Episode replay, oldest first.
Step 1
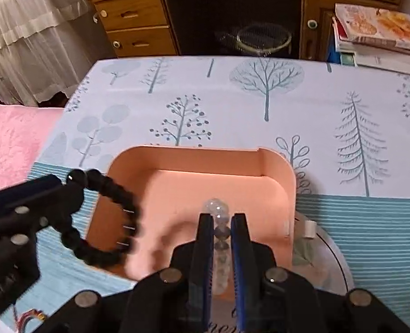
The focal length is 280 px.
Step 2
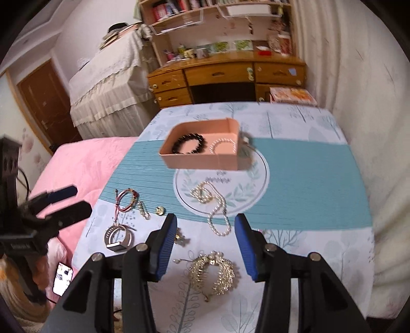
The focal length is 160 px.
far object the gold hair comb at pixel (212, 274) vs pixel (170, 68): Pixel (170, 68).
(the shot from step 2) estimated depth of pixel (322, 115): 377 mm.
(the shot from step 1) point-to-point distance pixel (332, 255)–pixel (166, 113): 255 mm.
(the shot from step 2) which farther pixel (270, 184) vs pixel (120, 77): Pixel (120, 77).
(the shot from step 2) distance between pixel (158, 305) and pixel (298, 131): 498 mm.
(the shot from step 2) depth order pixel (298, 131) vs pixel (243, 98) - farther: Pixel (243, 98).
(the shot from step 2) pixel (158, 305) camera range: 185 mm.
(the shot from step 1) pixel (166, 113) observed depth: 345 mm.
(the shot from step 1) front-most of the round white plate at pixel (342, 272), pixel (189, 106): The round white plate at pixel (342, 272).
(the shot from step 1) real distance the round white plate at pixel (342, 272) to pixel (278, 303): 179 mm.
